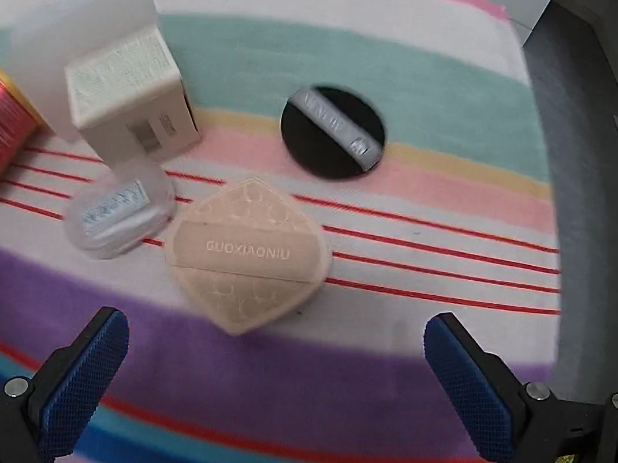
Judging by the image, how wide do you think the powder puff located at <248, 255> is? 60 millimeters.
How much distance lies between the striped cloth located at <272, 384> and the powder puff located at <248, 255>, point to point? 57 millimeters.
